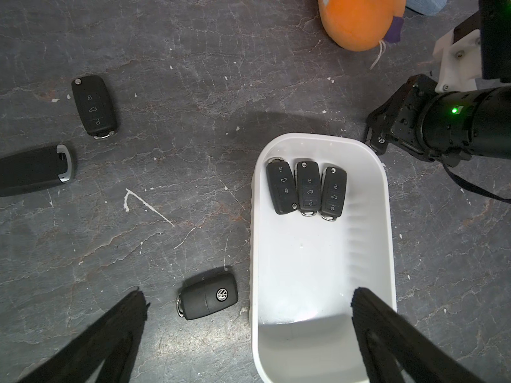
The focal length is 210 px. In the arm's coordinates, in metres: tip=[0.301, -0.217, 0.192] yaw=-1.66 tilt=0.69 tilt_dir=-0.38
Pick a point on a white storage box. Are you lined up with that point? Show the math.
White storage box: pixel (307, 265)
Going straight down, the gripper lands at: (215, 254)
Error right in the picture ≈ 0.120 m
Error up in the picture ≈ -0.015 m
Picture right, in the arm's axes = (cos(yaw), sin(yaw)) = (cos(-1.66), sin(-1.66)) = (-0.089, -0.996)
Picture up, in the arm's axes = (-sin(yaw), cos(yaw)) = (0.996, -0.089)
Move = error right × picture right + error up × picture up = 0.120 × (-0.089, -0.996) + (-0.015) × (0.996, -0.089) = (-0.026, -0.118) m
New position = tip + move = (0.301, -0.217) + (-0.026, -0.118) = (0.275, -0.335) m
Distance to move = √((-0.026)² + (-0.118)²) = 0.121 m
Lined up (within 0.02 m)? 0.121 ≥ 0.02, so no
